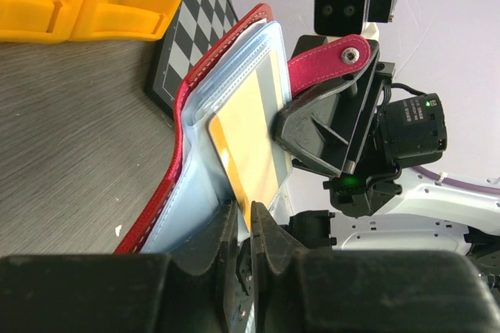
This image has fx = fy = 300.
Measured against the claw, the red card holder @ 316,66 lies right.
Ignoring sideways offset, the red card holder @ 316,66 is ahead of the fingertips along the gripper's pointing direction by 8 centimetres.
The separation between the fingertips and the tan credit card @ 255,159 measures 2 centimetres.
